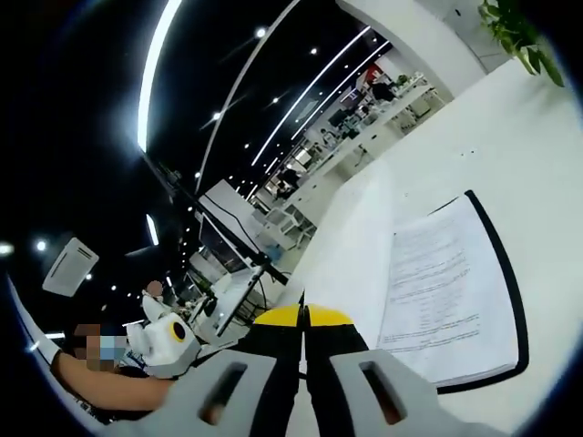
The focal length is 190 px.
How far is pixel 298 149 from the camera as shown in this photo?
540.8 centimetres

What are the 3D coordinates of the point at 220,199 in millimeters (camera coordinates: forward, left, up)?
(4437, 1918, 560)

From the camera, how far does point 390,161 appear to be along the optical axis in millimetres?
768

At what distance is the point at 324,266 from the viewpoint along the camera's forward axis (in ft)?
1.84

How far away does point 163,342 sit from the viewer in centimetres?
13.6

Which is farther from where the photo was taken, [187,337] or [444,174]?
[444,174]

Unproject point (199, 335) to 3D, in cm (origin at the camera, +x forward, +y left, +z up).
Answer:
(143.3, 96.0, -108.5)

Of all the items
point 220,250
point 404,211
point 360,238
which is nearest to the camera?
point 404,211

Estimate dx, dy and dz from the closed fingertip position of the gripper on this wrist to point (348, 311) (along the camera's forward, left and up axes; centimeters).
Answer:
(20.0, -8.9, -10.6)

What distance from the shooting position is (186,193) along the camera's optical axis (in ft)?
2.16

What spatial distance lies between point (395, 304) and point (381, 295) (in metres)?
0.04

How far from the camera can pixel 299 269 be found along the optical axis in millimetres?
714

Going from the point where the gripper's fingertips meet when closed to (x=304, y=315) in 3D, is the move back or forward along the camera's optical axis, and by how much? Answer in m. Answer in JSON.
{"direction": "back", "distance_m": 0.025}

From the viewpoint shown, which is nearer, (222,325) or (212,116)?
(222,325)

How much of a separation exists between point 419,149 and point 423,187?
279 mm

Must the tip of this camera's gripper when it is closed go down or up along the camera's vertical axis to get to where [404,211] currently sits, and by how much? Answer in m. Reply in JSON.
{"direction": "up", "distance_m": 0.088}

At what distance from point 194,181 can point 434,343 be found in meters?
4.57

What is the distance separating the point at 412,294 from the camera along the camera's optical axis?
23.1cm

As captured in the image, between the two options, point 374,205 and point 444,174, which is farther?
point 374,205

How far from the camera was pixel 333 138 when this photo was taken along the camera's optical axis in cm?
543.7

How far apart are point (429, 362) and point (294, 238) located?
11.053ft

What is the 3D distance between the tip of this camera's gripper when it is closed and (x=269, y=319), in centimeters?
4.5

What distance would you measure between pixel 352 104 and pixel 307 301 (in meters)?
5.11

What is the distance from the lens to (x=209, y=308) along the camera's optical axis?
0.71 m

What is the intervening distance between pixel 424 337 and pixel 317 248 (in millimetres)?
571

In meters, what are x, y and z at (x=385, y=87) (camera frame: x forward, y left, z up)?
(3.062, -1.854, 2.885)

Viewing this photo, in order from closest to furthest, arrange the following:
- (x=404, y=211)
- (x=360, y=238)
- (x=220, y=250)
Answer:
(x=404, y=211)
(x=360, y=238)
(x=220, y=250)
